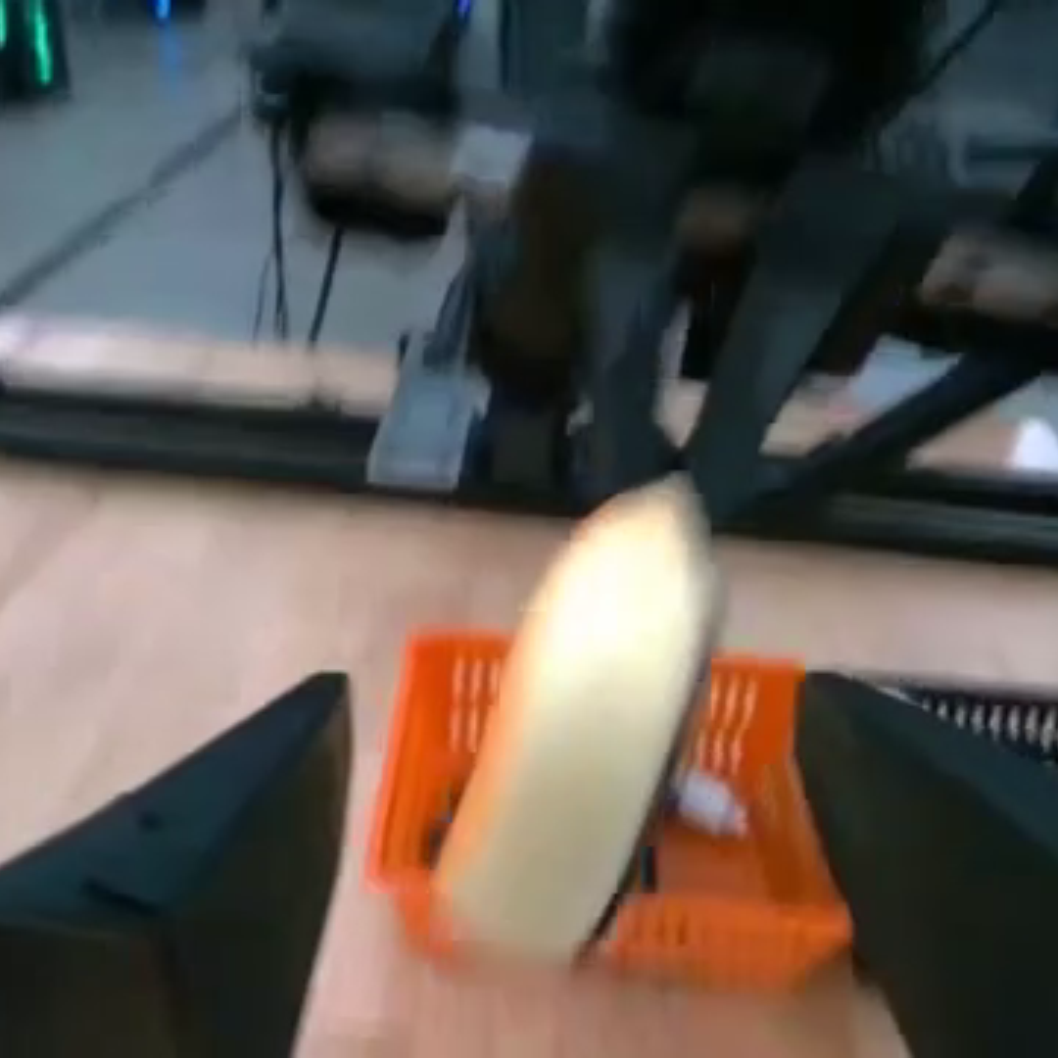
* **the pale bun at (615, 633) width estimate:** 0.026m
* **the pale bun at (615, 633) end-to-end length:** 0.079m
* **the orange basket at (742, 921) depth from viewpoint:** 0.274m
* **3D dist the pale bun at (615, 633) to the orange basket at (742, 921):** 0.177m
